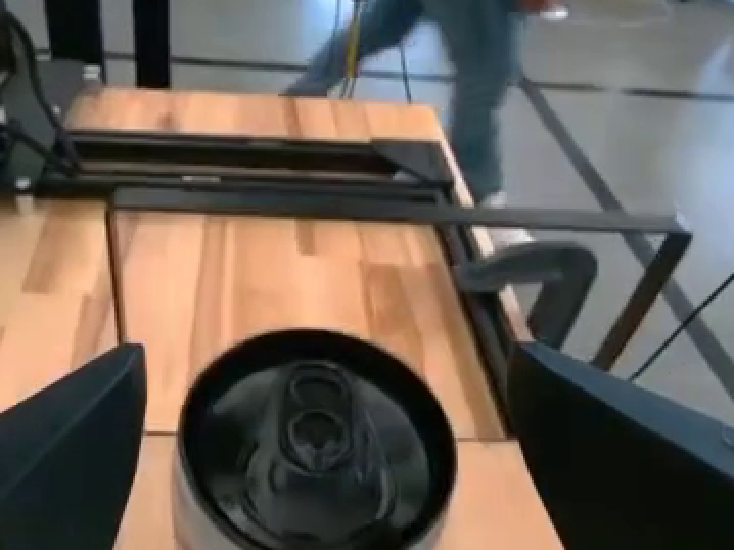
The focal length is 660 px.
Measured point to point, the surface at (x=649, y=46) and the surface at (x=297, y=254) are 335 centimeters apart.
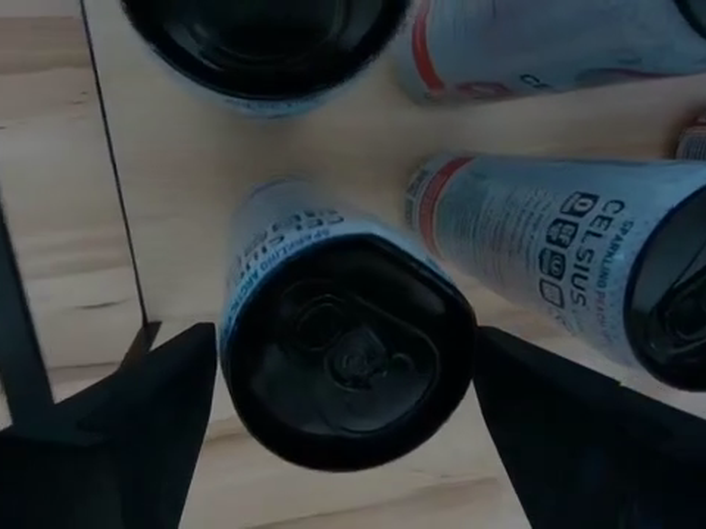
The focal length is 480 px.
Measured point to point, the surface at (x=333, y=382) and the surface at (x=30, y=24) are 26 centimeters apart.
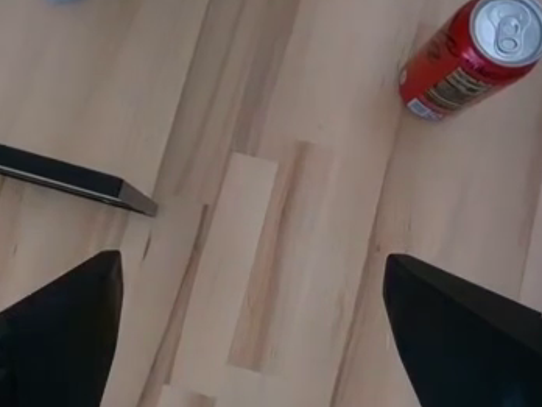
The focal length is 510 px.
Measured point to point, the surface at (x=251, y=58) and the surface at (x=66, y=33) are 16 centimeters apart.
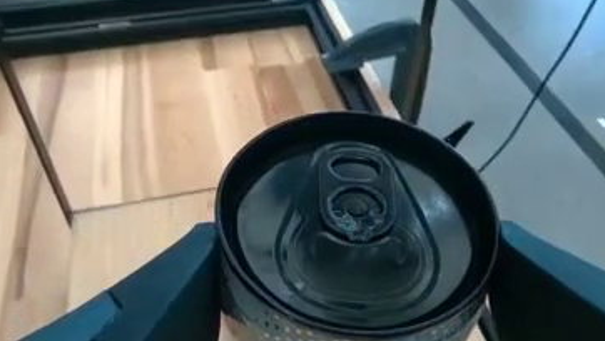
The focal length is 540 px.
Measured point to point, the surface at (x=238, y=199) and the surface at (x=408, y=221) are 3 centimeters apart.
